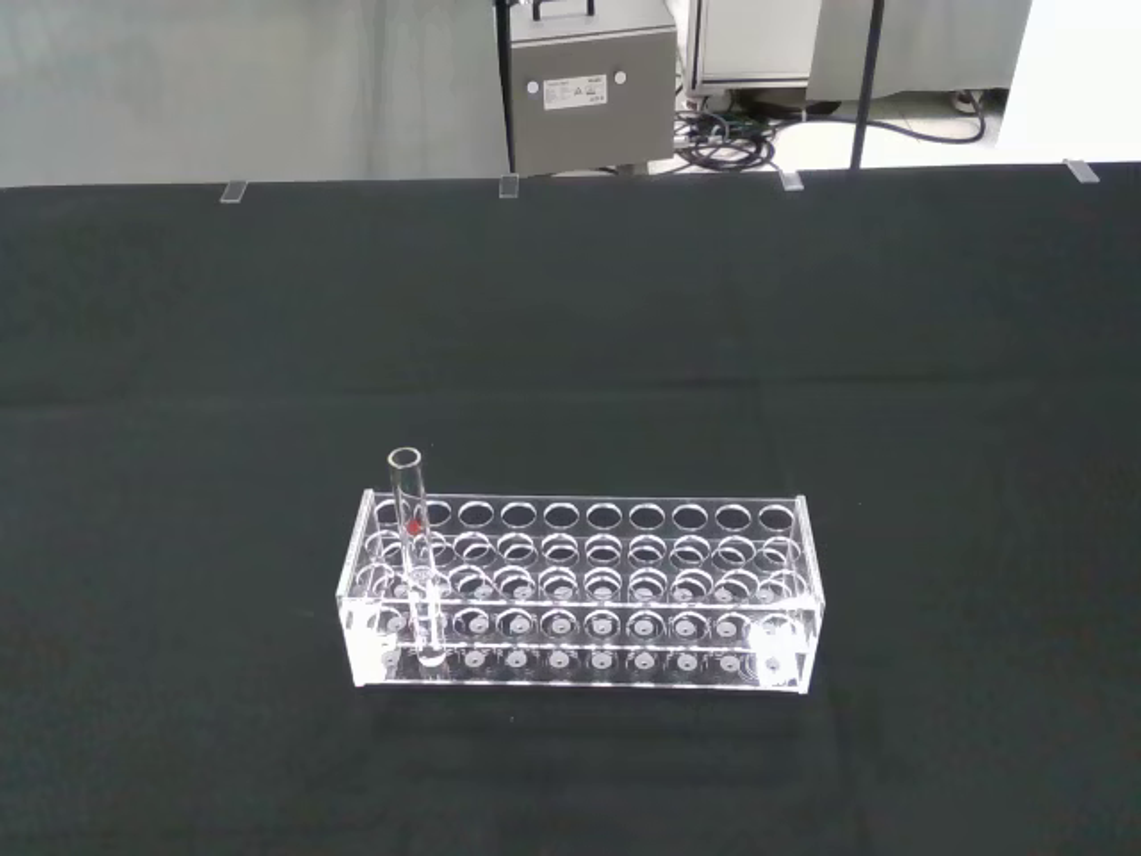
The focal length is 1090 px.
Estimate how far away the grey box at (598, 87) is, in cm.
201.3
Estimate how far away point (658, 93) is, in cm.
201.2
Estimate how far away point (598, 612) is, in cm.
57.9
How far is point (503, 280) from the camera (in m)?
0.915
